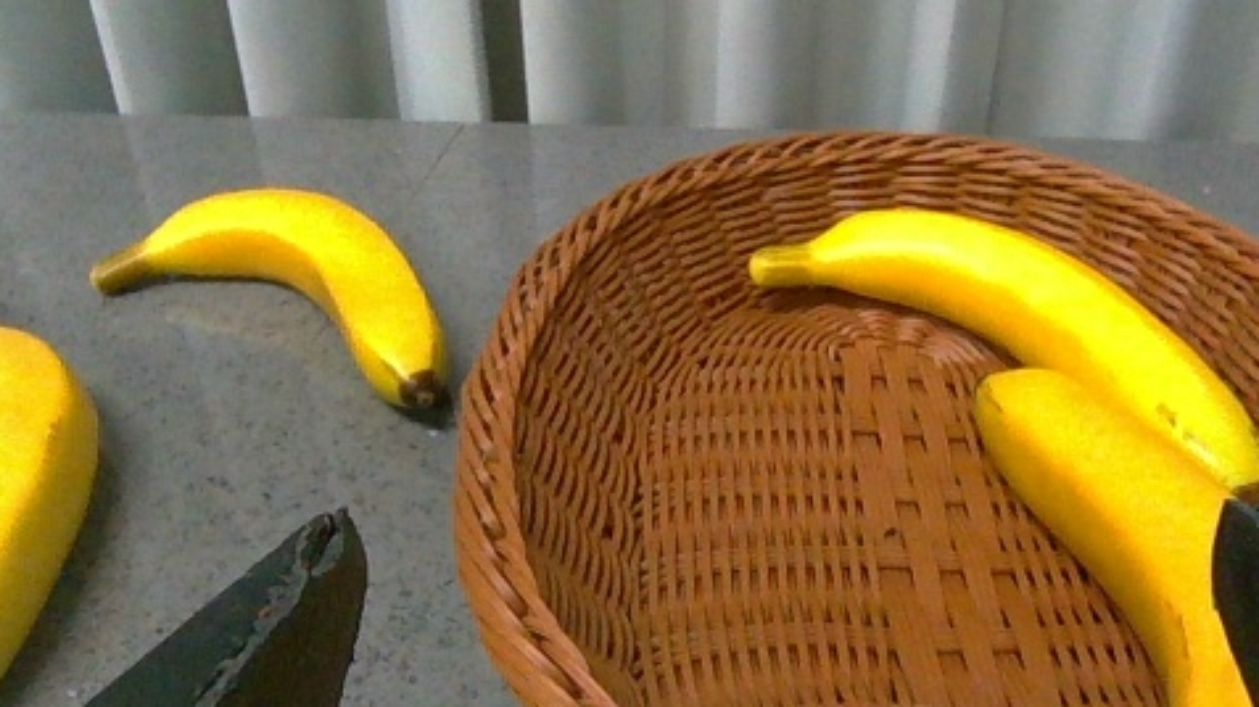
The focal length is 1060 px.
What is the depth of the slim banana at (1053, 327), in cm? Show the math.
Real span ≈ 15.8 cm
Edges: (826, 231), (1243, 409)
Span in pixels = √((1243 - 826)² + (409 - 231)²) = 453 px
Depth = focal length × real span / span in pixels = 1060 × 15.8 / 453 = 37.0 cm
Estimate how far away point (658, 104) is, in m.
0.66
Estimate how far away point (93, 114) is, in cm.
63.5
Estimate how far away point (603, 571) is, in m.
0.28
